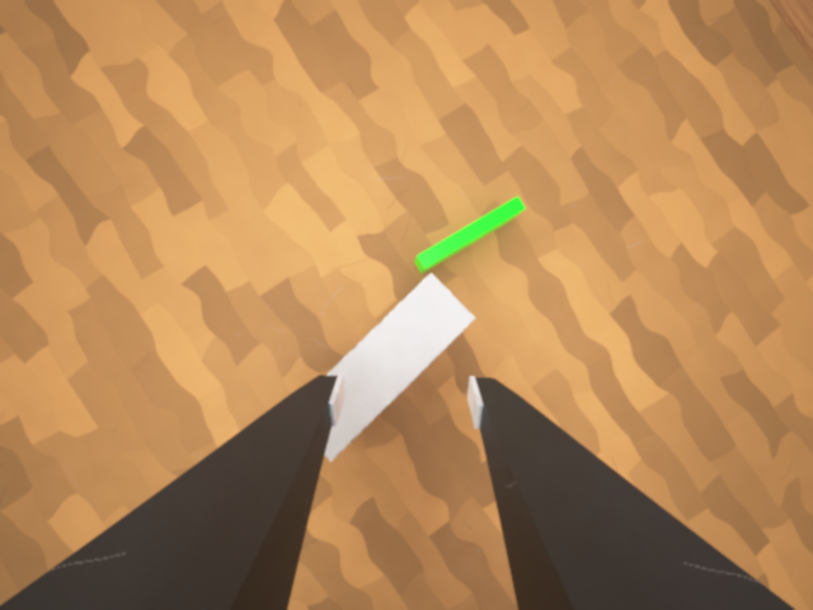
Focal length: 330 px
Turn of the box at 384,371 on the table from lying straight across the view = 44 deg
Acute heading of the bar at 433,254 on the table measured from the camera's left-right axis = 31 deg
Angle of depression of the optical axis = 87 deg
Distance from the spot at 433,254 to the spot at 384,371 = 2.7 inches
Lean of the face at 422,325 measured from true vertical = 90 deg
